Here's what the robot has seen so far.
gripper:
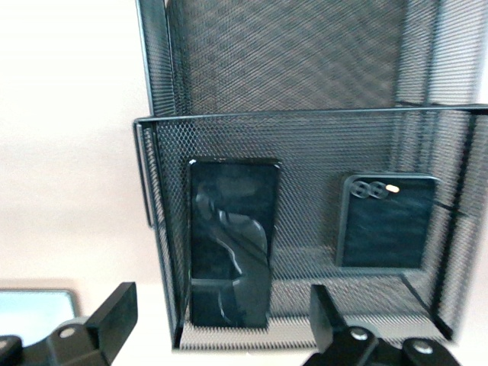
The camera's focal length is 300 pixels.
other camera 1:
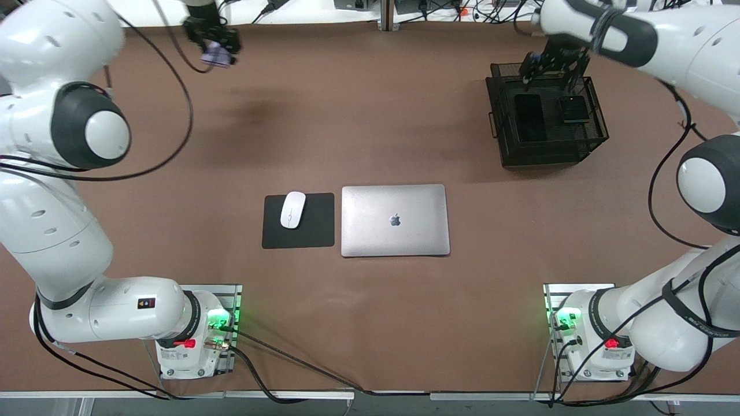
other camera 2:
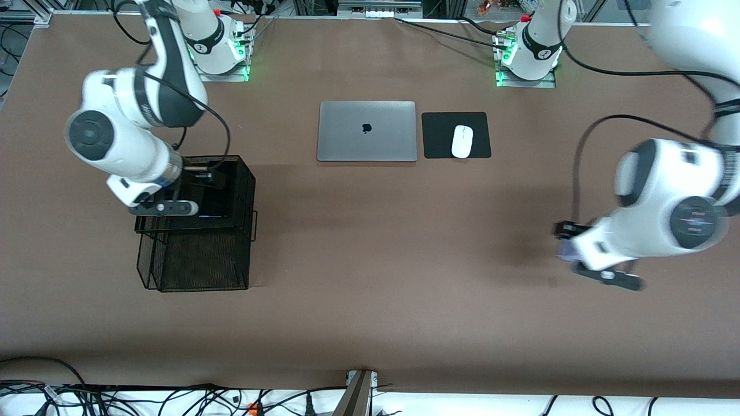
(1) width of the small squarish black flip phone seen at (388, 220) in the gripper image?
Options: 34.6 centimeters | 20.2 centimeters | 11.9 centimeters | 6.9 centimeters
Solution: 6.9 centimeters
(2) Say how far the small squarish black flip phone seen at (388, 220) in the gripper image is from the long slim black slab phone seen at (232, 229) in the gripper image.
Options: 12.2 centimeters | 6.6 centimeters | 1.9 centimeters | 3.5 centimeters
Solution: 12.2 centimeters
